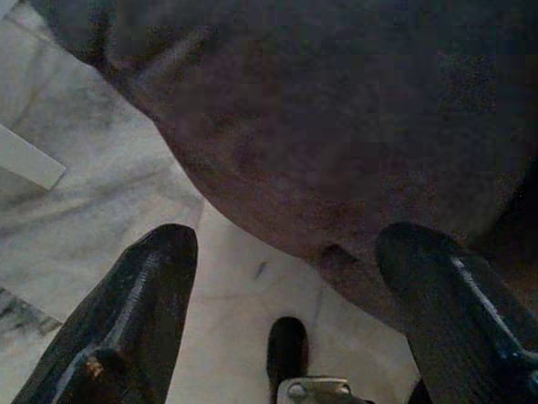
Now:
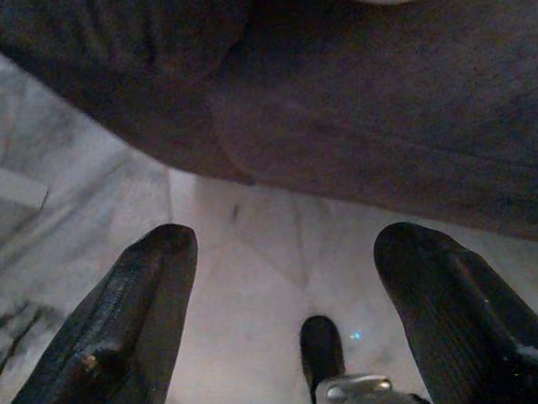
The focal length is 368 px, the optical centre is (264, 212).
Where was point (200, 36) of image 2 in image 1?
hidden
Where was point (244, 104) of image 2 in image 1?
hidden
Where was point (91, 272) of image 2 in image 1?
[87, 280]
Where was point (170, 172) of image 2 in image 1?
[206, 203]
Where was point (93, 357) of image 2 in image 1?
on the gripper
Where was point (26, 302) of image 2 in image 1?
[1, 289]
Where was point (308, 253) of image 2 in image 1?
[320, 337]
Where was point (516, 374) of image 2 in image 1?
on the gripper
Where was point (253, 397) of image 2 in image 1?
out of view
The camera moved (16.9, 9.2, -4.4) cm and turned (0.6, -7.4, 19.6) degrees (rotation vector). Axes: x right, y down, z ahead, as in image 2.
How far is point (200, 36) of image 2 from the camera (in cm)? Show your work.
Match in image 1: hidden, so can't triangulate
Estimated depth: about 22.9 cm
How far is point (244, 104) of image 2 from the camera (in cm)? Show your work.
Match in image 1: hidden, so can't triangulate
Estimated depth: about 29.6 cm
